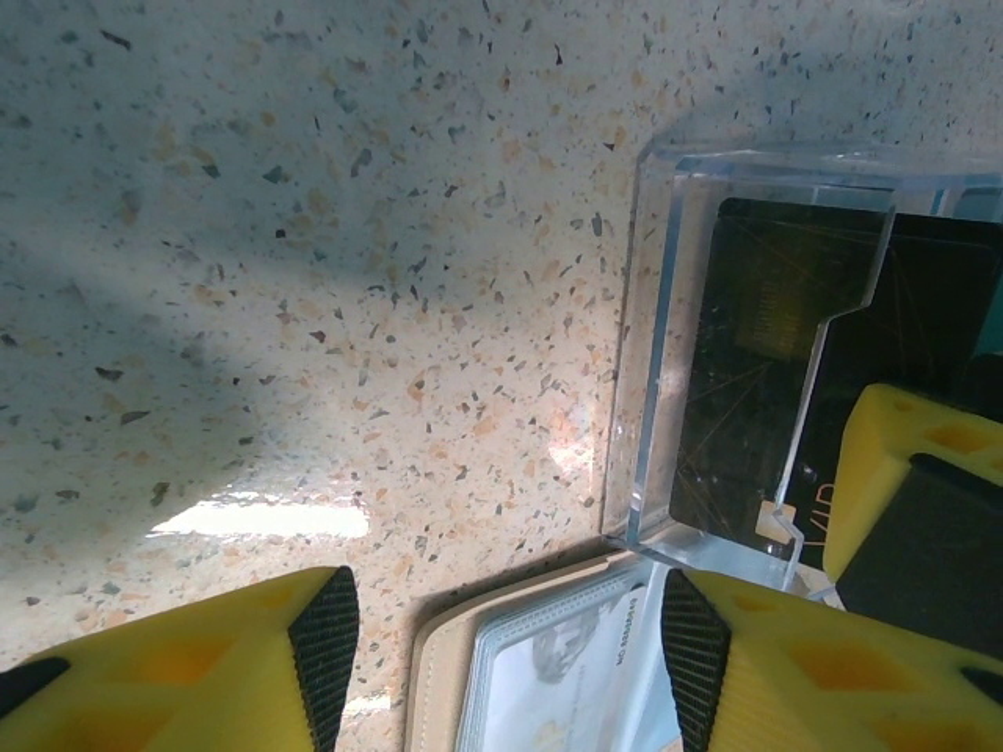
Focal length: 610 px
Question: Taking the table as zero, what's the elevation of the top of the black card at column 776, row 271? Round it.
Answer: It reaches 4 cm.

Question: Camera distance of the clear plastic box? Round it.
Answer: Maybe 14 cm.

